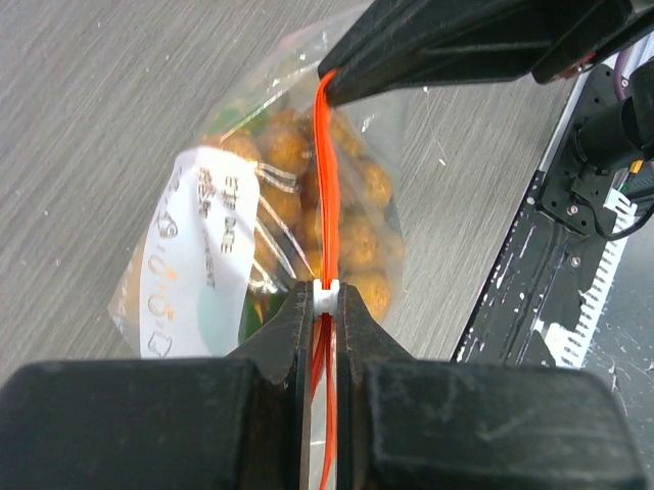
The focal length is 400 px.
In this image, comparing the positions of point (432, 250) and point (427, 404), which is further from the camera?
point (432, 250)

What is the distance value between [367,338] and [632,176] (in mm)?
515

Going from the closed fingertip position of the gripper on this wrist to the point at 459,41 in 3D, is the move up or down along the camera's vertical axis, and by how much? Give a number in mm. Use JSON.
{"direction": "up", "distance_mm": 86}

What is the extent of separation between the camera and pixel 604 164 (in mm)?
419

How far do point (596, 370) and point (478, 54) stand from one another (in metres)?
0.396

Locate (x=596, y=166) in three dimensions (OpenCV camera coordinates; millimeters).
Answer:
(292, -87, 429)

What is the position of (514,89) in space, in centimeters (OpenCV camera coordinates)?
(20.7, -17.5, 44.0)

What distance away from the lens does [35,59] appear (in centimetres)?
34.0

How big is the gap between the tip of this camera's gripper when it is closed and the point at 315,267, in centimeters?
1.2

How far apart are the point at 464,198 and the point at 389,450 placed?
40.7 centimetres

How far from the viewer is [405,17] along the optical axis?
125mm

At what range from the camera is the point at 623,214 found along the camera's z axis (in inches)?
17.61

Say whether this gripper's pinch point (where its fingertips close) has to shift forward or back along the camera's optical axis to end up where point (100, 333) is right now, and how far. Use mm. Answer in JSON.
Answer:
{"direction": "forward", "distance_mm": 174}

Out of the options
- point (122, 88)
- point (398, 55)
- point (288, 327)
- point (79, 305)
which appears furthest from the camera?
point (122, 88)

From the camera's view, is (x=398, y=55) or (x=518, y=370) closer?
(x=518, y=370)

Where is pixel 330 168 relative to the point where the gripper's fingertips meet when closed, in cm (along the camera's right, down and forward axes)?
(0.3, -4.6, 0.0)

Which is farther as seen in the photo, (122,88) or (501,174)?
(501,174)

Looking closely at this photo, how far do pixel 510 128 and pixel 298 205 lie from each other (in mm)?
362

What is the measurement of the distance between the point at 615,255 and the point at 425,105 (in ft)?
0.877

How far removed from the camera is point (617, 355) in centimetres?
41.9

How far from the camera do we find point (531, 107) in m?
0.442

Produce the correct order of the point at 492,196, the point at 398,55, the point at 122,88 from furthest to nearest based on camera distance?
the point at 492,196 > the point at 122,88 > the point at 398,55

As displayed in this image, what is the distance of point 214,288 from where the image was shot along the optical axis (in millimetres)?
154

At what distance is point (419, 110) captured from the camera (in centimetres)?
41.1

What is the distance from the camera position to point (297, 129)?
0.529ft

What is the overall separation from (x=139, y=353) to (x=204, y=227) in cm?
6.9

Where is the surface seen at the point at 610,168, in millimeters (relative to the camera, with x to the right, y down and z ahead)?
(302, -84, 422)
